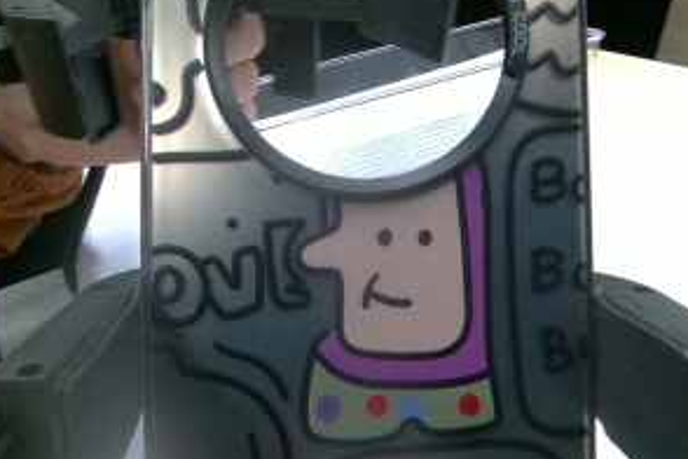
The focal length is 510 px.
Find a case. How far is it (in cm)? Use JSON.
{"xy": [370, 310], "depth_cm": 7.6}
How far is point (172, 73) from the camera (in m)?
0.08
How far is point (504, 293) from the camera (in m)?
0.08
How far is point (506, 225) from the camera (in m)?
0.08
